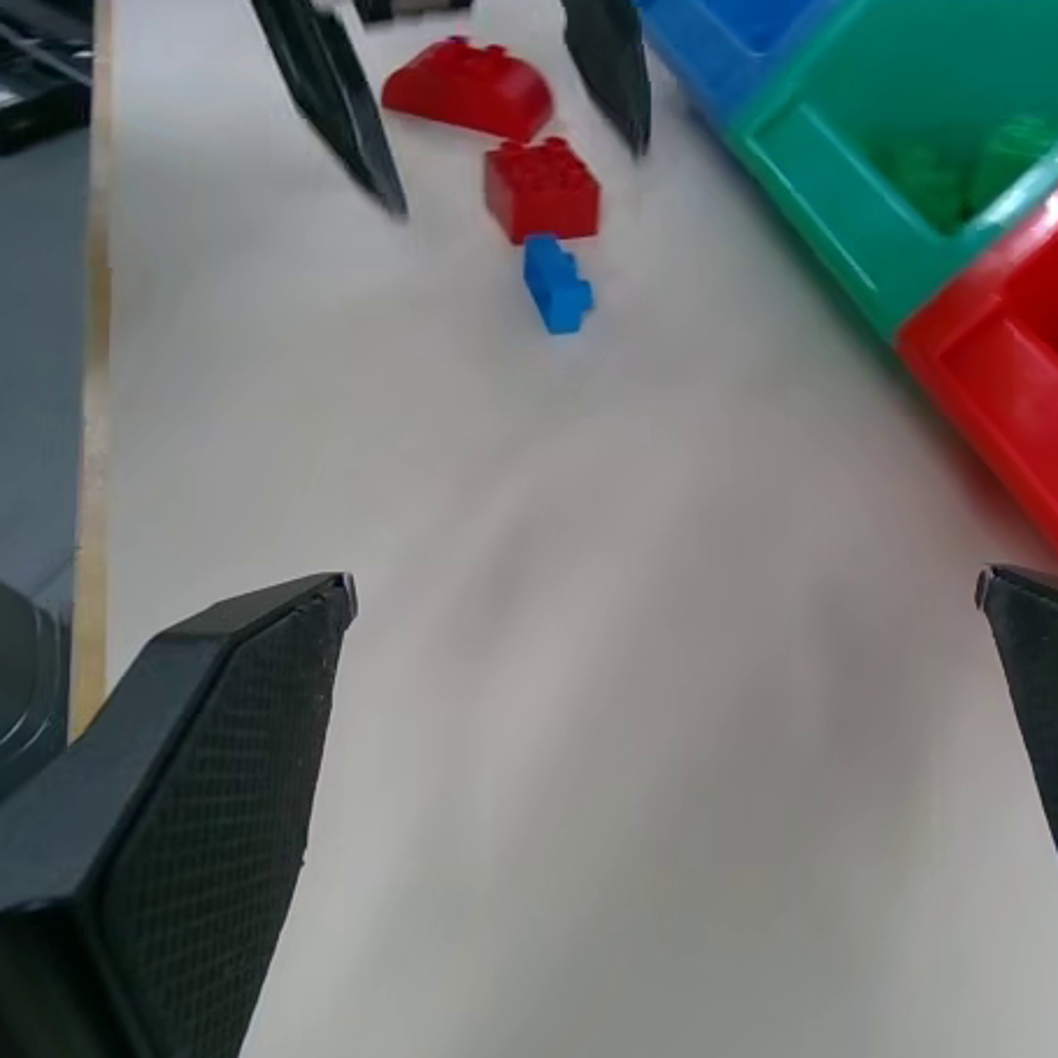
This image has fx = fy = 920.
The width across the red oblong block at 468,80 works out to 0.03 meters.
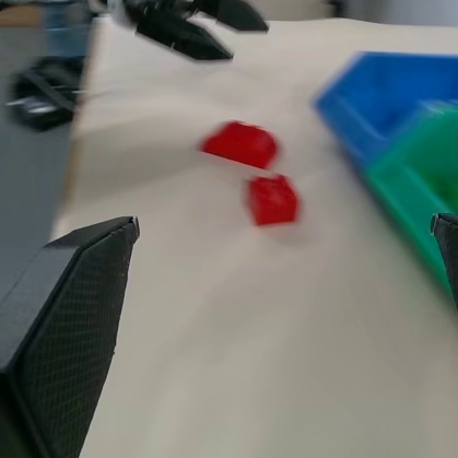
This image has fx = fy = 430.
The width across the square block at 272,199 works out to 0.04 meters.
